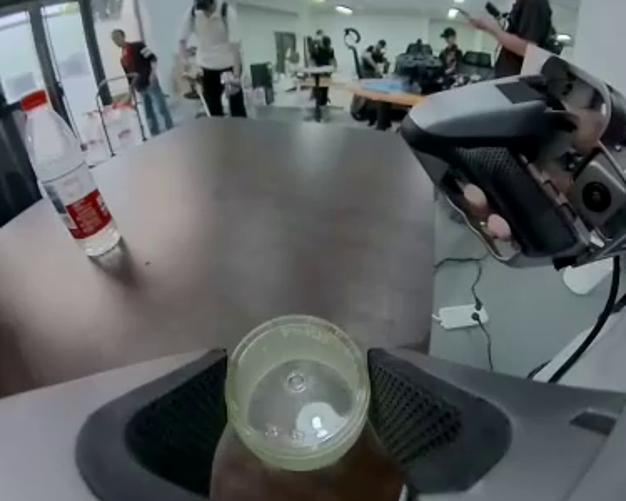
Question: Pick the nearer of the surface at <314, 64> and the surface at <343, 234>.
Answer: The surface at <343, 234>

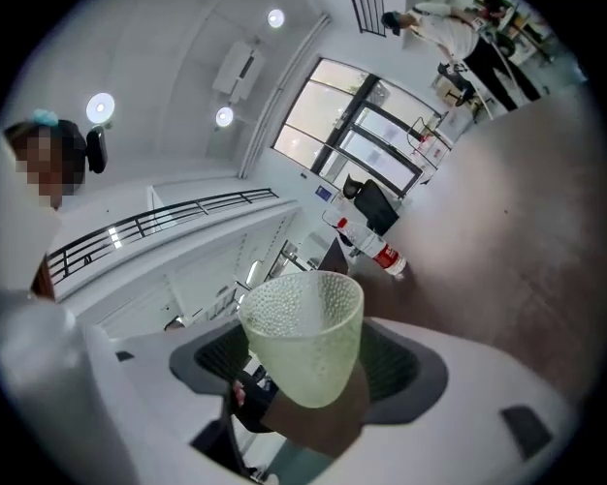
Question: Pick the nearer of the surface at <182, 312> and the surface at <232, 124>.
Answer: The surface at <182, 312>

